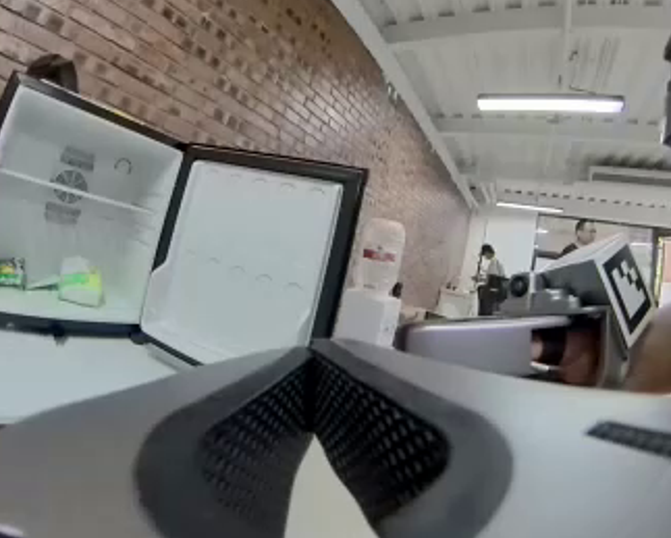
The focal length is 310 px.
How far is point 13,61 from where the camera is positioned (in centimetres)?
43.4

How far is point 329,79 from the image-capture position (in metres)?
1.496

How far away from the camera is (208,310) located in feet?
1.902

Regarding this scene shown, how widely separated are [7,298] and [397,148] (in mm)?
2505

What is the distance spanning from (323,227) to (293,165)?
0.131 m

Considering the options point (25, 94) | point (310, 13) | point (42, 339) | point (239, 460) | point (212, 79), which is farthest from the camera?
point (310, 13)

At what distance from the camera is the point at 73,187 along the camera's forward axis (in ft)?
1.962

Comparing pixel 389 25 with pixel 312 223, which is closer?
pixel 312 223

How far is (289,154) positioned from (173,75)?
0.683m

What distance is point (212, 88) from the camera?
963mm

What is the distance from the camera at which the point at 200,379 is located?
0.272ft

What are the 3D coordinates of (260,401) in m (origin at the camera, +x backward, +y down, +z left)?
(-0.081, 0.036, 0.019)

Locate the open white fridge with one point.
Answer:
[63,190]

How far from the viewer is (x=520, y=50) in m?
1.719

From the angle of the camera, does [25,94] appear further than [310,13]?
No

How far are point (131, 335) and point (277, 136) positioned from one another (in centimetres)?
104.0

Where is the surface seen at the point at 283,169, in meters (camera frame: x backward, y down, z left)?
(-0.548, -0.181, 0.094)

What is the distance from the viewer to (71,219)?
61.9 centimetres
